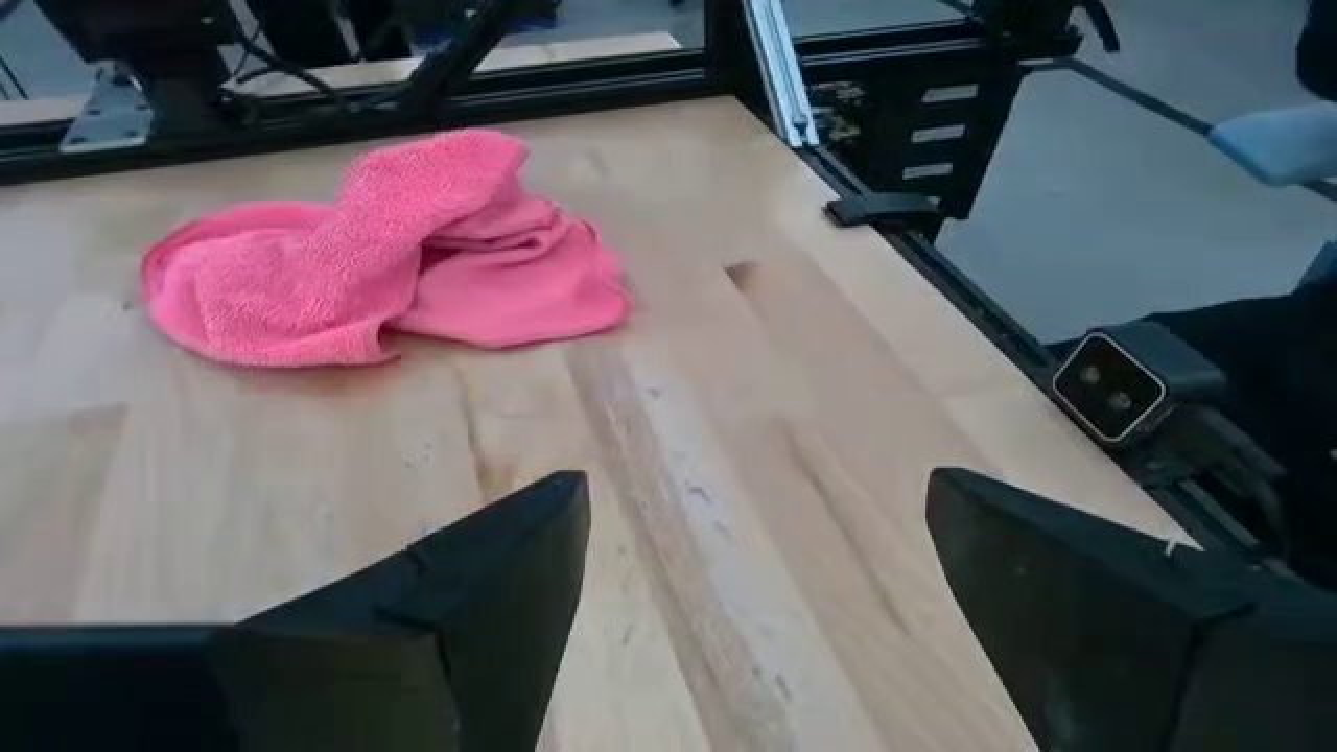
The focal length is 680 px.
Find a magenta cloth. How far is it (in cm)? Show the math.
Location: (439, 253)
Edges: (142, 291), (584, 223)
Apparent size = √((584 - 142)² + (291 - 223)²) = 447 px
Physical size ≈ 23.9 cm
Depth = focal length × physical size / apparent size = 680 × 23.9 / 447 = 36.4 cm
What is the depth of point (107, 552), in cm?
26.2
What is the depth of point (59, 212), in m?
0.43
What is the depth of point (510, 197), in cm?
34.8
